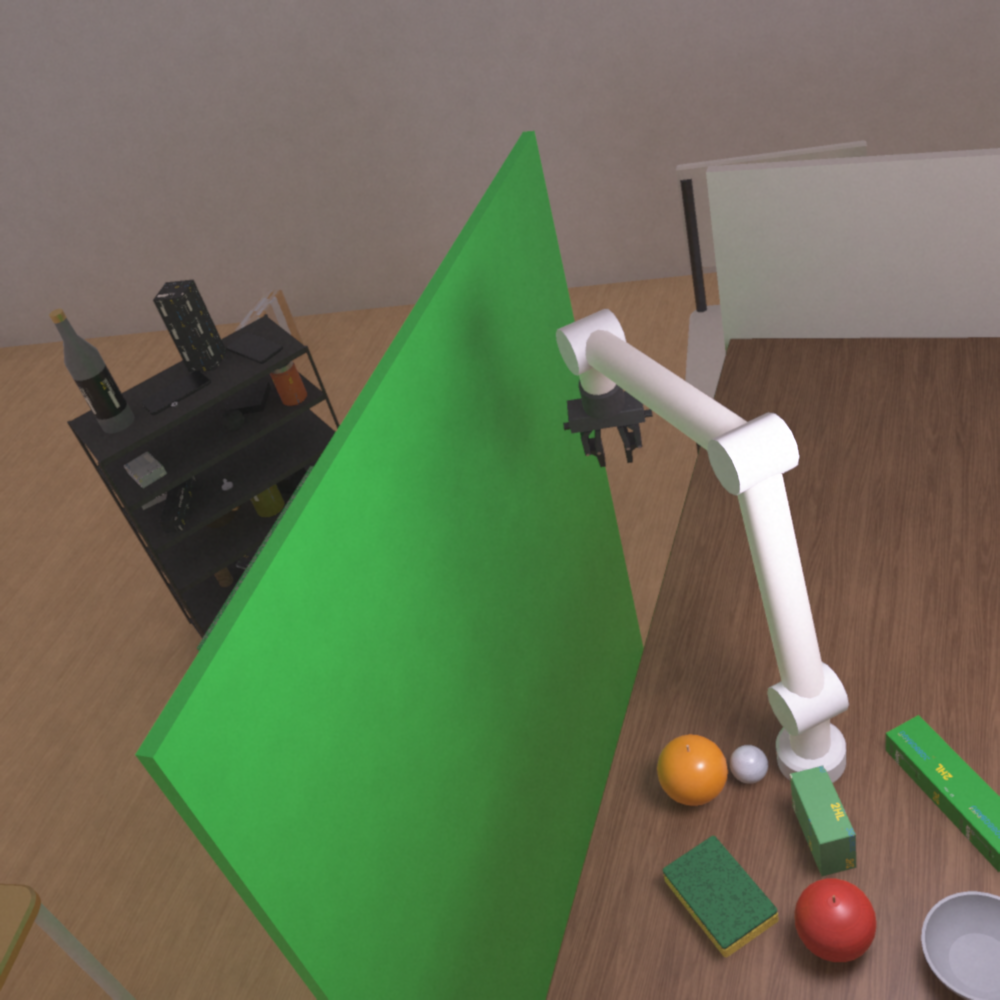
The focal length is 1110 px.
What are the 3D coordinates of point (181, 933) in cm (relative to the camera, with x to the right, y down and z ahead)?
(-67.3, 91.7, 235.4)

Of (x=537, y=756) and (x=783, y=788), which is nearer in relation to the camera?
(x=783, y=788)

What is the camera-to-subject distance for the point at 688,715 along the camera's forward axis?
4.517 ft

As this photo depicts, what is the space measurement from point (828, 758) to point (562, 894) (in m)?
1.037

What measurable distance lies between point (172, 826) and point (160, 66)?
2.410m

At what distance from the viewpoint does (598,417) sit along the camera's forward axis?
139.4cm

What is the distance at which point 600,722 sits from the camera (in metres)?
2.328

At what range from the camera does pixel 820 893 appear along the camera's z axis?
1101 millimetres

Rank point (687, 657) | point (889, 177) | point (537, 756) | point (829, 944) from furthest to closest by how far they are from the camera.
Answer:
point (537, 756)
point (889, 177)
point (687, 657)
point (829, 944)

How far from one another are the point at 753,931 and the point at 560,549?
96.3 cm

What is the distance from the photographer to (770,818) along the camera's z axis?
49.22 inches

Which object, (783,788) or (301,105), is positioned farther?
(301,105)

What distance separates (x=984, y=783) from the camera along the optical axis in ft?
3.889

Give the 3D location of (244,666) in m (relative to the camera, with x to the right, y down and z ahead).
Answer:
(-0.256, 0.167, 1.117)

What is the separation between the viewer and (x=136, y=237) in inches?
160.15

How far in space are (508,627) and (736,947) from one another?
741 millimetres

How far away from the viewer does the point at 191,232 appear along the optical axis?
4.014 metres

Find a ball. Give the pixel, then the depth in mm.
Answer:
(748, 764), 1262 mm
